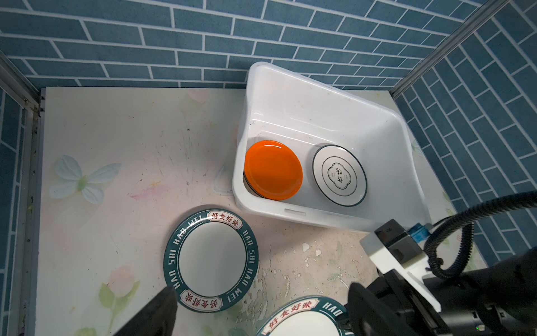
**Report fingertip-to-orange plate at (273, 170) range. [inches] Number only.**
14.9

